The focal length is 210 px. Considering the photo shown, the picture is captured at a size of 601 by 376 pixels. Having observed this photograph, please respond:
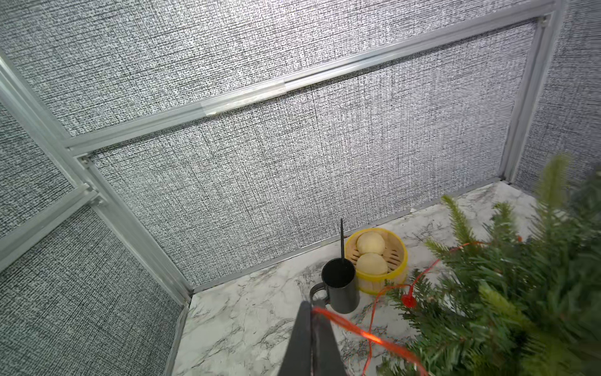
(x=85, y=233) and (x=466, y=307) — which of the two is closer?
(x=466, y=307)

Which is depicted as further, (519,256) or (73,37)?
(73,37)

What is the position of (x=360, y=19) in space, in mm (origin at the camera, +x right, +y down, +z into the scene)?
(120, -365, 474)

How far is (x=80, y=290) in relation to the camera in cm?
42.7

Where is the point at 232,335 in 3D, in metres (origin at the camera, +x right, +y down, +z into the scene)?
(-0.184, 0.331, 0.515)

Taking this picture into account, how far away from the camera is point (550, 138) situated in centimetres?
61.3

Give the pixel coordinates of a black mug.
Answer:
(341, 286)

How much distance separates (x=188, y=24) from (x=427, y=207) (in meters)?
0.791

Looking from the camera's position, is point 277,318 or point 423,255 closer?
point 277,318

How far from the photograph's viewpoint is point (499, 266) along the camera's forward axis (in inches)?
8.04

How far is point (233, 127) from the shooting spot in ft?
1.720

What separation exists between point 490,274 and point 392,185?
50.8cm

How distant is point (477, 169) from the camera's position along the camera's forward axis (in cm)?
73.4

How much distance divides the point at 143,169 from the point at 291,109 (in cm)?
39.7

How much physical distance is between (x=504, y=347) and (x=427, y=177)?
62.0 centimetres

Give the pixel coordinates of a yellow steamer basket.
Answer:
[380, 283]

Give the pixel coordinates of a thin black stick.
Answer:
(342, 241)

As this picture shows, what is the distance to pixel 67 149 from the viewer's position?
45.0 cm

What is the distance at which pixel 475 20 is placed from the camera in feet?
1.686

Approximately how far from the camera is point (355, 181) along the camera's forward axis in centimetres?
66.8
